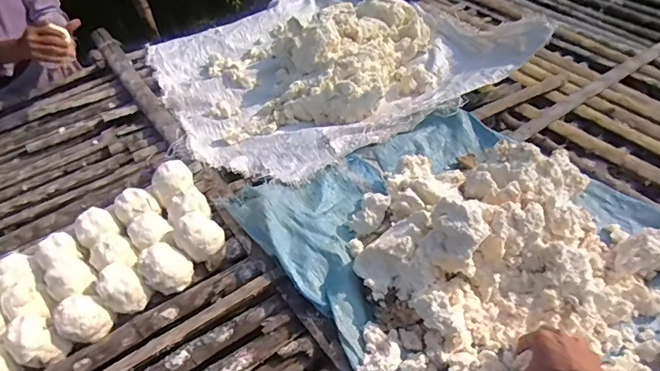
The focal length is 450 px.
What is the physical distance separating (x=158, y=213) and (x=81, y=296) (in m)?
0.225

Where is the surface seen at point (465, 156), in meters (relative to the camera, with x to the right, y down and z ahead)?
(0.308, -0.066, 1.033)

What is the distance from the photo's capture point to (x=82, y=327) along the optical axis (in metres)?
0.781

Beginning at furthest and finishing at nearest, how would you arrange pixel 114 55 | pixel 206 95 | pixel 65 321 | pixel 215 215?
pixel 114 55, pixel 206 95, pixel 215 215, pixel 65 321

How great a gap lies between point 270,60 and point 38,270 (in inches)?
36.33

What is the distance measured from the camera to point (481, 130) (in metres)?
1.089

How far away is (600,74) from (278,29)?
103.7 cm

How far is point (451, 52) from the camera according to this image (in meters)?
1.456

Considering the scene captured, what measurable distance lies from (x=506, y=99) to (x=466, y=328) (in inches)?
26.45

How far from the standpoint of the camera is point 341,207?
972mm

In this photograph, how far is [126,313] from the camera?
84.9 centimetres

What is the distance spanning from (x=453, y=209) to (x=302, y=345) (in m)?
0.330

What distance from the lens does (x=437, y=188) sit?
33.50 inches

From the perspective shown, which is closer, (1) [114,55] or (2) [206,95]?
(2) [206,95]

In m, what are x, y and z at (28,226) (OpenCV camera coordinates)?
(-0.718, 0.096, 1.079)

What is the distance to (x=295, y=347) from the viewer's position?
73.8 centimetres

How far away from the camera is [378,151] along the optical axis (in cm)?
106.6

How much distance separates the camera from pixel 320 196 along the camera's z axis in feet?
3.232

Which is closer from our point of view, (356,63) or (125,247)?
(125,247)

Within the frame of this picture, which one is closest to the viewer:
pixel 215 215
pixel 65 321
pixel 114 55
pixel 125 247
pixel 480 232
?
pixel 480 232

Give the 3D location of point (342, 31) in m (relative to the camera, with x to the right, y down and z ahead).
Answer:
(0.036, -0.460, 1.356)

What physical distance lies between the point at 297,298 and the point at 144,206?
0.377 metres

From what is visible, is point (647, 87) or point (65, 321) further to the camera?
point (647, 87)
